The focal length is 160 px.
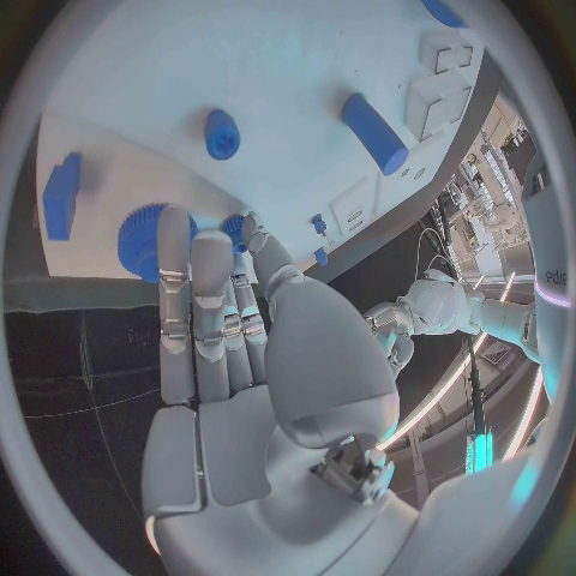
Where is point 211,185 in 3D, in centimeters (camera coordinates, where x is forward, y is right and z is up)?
(8.8, -4.4, 5.1)

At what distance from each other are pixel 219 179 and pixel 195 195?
24 mm

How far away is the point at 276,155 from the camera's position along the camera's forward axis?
0.260ft

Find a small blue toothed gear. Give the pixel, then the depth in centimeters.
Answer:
(147, 235), 7.6 centimeters

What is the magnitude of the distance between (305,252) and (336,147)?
7.25 inches

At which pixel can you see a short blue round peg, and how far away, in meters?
(221, 133), 0.044 meters

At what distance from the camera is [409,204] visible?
0.293 metres

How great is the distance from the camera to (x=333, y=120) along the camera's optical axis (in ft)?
0.228

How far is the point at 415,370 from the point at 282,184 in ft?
4.665

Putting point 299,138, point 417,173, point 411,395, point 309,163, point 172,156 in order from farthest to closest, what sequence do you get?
1. point 411,395
2. point 417,173
3. point 309,163
4. point 299,138
5. point 172,156

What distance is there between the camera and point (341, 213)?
18.5 centimetres

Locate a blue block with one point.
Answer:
(60,196)

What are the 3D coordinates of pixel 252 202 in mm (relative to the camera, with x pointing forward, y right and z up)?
(104, -21, 46)

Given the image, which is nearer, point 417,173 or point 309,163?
point 309,163

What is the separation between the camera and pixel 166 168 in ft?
0.206

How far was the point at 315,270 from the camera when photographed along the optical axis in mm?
411

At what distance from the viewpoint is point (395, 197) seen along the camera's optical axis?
0.707ft

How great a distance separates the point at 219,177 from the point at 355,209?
17.7 centimetres

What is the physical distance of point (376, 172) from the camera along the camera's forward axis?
0.489ft

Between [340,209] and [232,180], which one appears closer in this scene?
[232,180]
